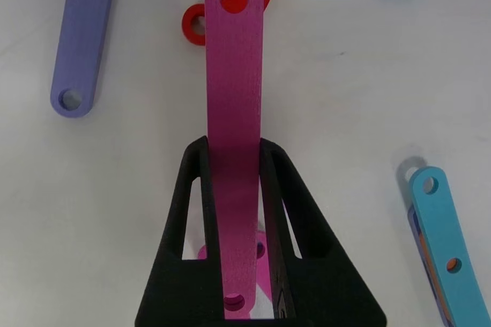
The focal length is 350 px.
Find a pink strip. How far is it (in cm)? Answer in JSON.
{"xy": [233, 108], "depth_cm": 11.5}
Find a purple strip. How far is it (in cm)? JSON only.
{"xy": [81, 44], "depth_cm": 15.5}
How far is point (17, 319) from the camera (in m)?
0.174
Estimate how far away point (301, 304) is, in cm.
7.0
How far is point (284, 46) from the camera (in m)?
0.173
